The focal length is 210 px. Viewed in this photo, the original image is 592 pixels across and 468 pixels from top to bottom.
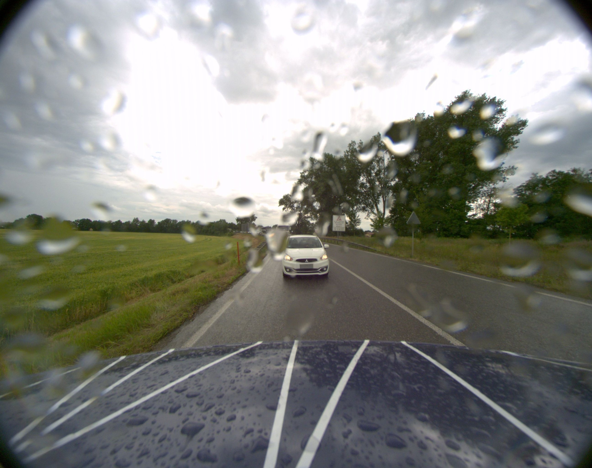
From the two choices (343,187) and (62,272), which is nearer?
(62,272)

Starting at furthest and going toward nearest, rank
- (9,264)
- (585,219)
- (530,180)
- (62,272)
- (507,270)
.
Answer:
(530,180)
(585,219)
(9,264)
(62,272)
(507,270)

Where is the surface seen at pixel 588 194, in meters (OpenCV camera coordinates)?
(34.91, -5.02, 24.88)

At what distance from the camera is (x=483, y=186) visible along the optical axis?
43555 millimetres

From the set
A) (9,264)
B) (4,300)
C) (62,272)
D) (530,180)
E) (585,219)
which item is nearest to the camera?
(4,300)

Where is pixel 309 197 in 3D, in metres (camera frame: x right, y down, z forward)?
(4.24, -13.36, 72.09)

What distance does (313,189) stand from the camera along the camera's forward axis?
215 feet

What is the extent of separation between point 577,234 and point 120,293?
45028mm

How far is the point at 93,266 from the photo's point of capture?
46.3ft

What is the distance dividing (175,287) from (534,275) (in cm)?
1535

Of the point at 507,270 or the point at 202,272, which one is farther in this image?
the point at 202,272

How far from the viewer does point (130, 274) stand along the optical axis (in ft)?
37.1

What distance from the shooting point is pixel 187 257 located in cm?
2054

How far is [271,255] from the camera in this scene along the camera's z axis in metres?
15.5

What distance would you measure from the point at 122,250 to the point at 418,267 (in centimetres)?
3293

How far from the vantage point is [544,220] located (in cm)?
2836

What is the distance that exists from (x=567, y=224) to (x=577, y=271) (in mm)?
31295

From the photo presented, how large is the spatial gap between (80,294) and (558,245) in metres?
31.5

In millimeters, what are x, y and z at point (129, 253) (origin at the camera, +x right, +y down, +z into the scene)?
(-18453, 1853, 22854)

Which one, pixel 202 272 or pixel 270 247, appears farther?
pixel 270 247

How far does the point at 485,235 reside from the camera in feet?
113

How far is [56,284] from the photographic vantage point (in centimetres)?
913

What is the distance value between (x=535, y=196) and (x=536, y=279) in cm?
3477
